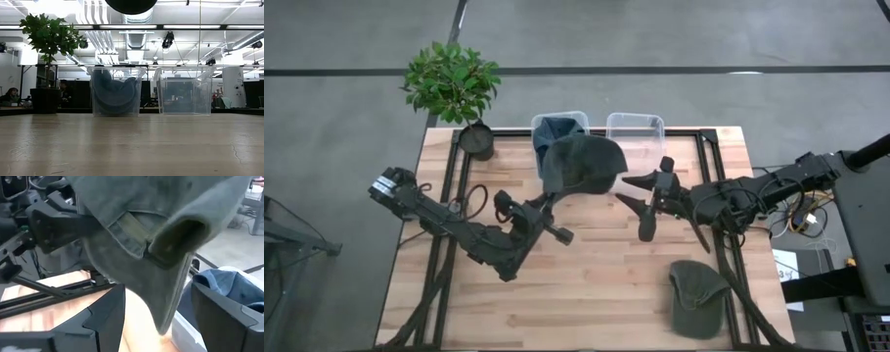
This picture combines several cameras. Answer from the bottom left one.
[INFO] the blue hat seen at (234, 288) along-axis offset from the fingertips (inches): 12.9
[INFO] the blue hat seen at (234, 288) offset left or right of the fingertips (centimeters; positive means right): 22.6
